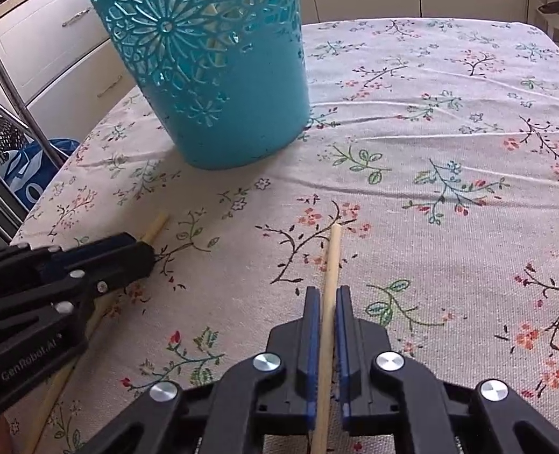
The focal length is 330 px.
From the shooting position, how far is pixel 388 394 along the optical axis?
0.067 metres

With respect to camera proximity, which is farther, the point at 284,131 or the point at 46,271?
the point at 284,131

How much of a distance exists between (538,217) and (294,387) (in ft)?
0.447

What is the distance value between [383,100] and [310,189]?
0.096 metres

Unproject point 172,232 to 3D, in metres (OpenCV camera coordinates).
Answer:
(-0.062, 0.003, 0.186)

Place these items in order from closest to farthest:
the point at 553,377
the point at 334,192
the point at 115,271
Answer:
the point at 553,377 < the point at 115,271 < the point at 334,192

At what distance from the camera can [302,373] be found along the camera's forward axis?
0.248 feet

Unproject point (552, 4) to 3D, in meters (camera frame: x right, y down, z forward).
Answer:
(0.626, -0.542, 0.445)

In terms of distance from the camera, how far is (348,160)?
0.602 feet

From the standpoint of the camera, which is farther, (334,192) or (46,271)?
(334,192)

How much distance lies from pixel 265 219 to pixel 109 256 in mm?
82

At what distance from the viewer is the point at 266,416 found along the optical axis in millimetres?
66

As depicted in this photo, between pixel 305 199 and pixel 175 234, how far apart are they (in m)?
0.076

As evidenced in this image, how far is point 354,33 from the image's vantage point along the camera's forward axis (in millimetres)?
309

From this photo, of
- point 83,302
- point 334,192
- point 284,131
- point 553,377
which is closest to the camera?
point 553,377

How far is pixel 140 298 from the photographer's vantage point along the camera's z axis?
161 millimetres

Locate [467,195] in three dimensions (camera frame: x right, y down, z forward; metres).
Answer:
(0.092, -0.015, 0.144)

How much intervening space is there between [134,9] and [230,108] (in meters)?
0.078

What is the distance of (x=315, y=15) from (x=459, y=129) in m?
1.117

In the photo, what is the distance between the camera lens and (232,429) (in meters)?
0.056

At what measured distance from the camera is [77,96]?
3.322ft

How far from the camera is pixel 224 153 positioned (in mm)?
199

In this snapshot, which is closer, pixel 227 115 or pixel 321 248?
pixel 321 248
